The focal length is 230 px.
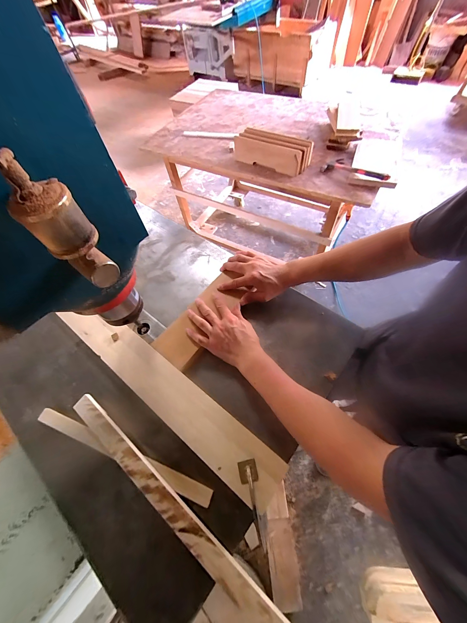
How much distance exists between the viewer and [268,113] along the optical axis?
136.4 centimetres

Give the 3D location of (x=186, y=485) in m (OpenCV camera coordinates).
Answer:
(-0.077, 0.285, 0.379)

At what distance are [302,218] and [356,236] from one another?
468mm

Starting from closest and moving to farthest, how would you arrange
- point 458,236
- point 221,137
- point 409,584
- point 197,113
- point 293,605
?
point 458,236 < point 409,584 < point 293,605 < point 221,137 < point 197,113

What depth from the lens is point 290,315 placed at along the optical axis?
0.531 metres

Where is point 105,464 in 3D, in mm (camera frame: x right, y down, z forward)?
(-240, 287, 434)

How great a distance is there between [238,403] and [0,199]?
41.6 centimetres

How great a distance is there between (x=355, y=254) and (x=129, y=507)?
627 mm

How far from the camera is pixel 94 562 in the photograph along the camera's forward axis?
0.342 m

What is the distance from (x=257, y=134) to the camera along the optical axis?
1.008 metres

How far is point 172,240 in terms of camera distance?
0.680 metres

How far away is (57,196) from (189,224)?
1.675 metres

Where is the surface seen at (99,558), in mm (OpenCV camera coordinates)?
(-201, 370, 346)

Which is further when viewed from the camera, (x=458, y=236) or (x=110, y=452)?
(x=110, y=452)

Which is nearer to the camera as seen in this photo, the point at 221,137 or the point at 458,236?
the point at 458,236

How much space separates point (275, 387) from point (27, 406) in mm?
483

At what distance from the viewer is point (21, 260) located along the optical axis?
218 millimetres

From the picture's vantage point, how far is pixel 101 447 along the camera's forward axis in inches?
15.62

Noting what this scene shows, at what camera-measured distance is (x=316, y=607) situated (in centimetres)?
92.7

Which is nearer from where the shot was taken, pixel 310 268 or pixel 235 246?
pixel 310 268

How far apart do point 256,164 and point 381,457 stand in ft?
3.843

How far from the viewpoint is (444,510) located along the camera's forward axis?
0.182m

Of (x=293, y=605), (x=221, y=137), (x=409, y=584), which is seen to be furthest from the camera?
(x=221, y=137)
